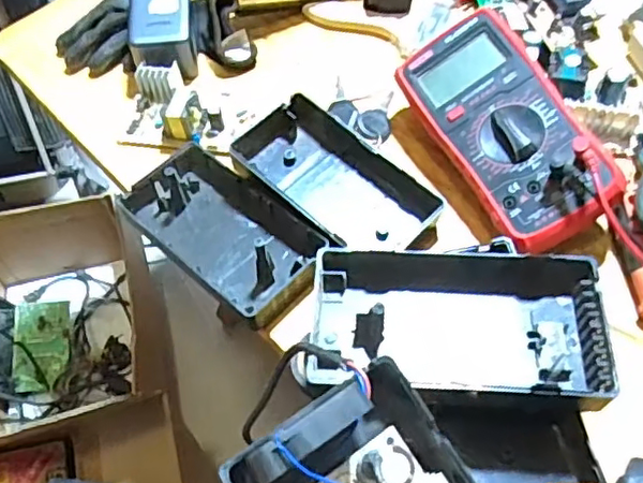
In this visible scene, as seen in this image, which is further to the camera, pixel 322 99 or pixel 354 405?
pixel 322 99

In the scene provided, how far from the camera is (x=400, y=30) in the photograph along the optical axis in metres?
0.593

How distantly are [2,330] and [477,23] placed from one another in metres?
0.851

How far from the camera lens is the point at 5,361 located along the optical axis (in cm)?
97.9

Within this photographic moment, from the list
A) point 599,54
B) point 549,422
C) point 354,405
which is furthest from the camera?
point 599,54

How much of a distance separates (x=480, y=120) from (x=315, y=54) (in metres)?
0.194

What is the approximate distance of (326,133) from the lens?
1.688 feet

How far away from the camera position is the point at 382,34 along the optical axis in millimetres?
599

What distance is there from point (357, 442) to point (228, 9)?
0.417m

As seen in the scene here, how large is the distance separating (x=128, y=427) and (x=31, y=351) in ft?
1.194

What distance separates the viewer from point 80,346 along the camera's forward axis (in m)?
1.025

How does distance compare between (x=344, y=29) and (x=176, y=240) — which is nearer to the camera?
(x=176, y=240)

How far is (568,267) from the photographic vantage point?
1.335 feet

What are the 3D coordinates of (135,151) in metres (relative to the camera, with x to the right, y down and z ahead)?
(-0.157, -0.075, 0.555)

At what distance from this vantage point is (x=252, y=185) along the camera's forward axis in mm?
489

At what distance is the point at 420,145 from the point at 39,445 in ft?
1.699

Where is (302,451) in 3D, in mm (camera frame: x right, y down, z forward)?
(-7, 78, 247)

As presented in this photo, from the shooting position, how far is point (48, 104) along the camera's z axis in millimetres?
593

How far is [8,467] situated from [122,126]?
0.392 m

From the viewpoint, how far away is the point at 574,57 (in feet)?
1.680

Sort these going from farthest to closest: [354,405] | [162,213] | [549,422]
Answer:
[162,213]
[549,422]
[354,405]

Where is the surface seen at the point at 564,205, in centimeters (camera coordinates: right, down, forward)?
(16.0, -2.4, 43.5)

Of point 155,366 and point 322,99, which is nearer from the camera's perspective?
point 322,99
